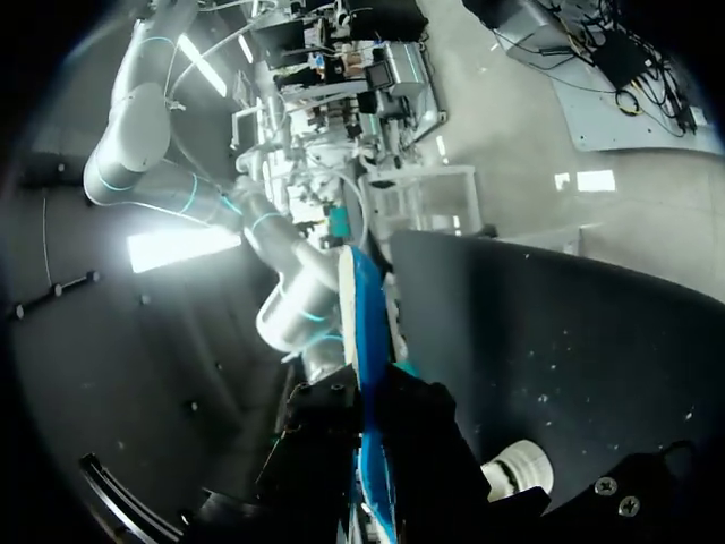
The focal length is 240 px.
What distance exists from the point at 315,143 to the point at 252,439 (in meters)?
4.542

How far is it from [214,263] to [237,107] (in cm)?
345.3

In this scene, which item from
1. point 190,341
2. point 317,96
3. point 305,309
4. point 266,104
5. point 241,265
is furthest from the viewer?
point 241,265

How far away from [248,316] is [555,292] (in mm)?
4708

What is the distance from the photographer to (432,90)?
4.020ft

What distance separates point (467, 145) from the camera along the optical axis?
120.9 cm

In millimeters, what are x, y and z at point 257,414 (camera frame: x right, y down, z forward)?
(-1829, 2118, 3043)

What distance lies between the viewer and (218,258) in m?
3.305

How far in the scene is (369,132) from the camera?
261.4 centimetres

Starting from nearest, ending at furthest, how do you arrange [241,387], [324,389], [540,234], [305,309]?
1. [324,389]
2. [305,309]
3. [540,234]
4. [241,387]

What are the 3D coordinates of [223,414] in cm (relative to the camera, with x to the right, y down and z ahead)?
(-216.4, 193.6, 256.6)

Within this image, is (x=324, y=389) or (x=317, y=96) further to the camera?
(x=317, y=96)

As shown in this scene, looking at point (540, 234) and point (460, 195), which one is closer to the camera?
point (540, 234)

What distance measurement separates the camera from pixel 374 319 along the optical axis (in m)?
0.103

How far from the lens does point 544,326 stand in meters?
0.147

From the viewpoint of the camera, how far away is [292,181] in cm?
203.9

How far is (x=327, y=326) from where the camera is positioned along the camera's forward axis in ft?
1.340

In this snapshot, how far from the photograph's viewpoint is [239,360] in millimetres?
3435

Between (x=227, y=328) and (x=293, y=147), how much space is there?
302.3 centimetres

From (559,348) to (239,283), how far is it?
4.599 meters

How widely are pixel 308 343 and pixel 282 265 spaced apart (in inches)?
5.74

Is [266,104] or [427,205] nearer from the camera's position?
[266,104]

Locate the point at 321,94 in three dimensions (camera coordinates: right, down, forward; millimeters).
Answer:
(-417, -1487, 1456)
